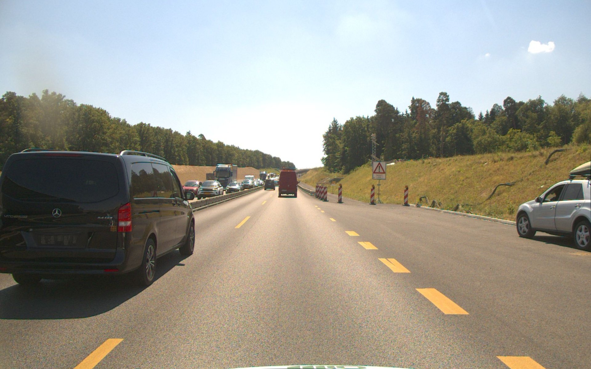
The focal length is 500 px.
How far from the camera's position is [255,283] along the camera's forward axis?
762 centimetres

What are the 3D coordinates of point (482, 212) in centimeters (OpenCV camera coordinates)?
(964, 156, 2629)

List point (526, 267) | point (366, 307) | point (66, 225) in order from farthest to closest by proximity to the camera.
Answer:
point (526, 267), point (366, 307), point (66, 225)

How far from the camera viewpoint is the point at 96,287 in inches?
218

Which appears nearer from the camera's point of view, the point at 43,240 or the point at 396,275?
the point at 43,240

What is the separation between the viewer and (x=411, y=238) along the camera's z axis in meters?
14.4

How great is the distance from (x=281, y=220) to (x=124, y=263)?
47.9ft

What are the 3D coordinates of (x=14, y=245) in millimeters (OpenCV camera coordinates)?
(-3215, 684, 5582)

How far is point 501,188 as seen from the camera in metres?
29.2

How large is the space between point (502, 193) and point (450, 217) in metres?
6.07

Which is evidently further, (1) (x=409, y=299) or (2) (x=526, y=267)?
(2) (x=526, y=267)

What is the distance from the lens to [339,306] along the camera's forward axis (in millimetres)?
6268

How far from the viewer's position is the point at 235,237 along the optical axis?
13.9 metres

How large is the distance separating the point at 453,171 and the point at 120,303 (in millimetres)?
37262

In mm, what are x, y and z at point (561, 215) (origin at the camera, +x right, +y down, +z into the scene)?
(7193, 895, 13672)

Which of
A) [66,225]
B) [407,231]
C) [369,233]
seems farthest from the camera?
[407,231]

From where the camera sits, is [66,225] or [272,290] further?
[272,290]

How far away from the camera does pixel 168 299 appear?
652cm

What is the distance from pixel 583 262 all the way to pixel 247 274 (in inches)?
273

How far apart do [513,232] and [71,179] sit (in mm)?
15063

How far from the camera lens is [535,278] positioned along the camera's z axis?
837 centimetres

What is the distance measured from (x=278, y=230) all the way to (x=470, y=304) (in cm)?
1007

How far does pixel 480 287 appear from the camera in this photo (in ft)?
24.6
